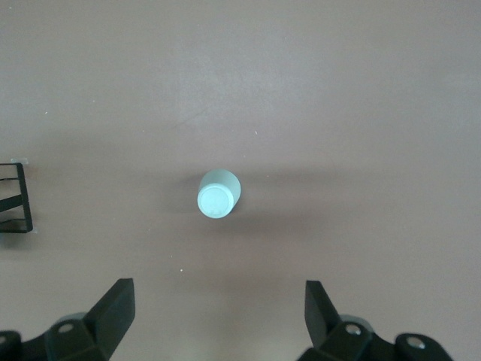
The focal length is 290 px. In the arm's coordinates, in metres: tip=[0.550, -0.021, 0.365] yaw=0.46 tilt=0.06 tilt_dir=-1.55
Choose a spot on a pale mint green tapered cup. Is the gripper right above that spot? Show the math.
Pale mint green tapered cup: pixel (219, 194)
Where the gripper would land: (239, 181)
Offset right in the image ≈ -0.027 m
Offset up in the image ≈ -0.007 m
Image right, in the arm's axes = (cos(yaw), sin(yaw)) = (cos(0.46), sin(0.46)) = (0.896, 0.444)
Image up, in the arm's axes = (-sin(yaw), cos(yaw)) = (-0.444, 0.896)
Move = offset right × image right + offset up × image up = -0.027 × (0.896, 0.444) + (-0.007) × (-0.444, 0.896) = (-0.021, -0.018) m
New position = tip + move = (0.550, -0.021) + (-0.021, -0.018) = (0.529, -0.039) m
Length of the move = √((-0.021)² + (-0.018)²) = 0.028 m
Lined up (within 0.02 m)? 0.028 ≥ 0.02, so no
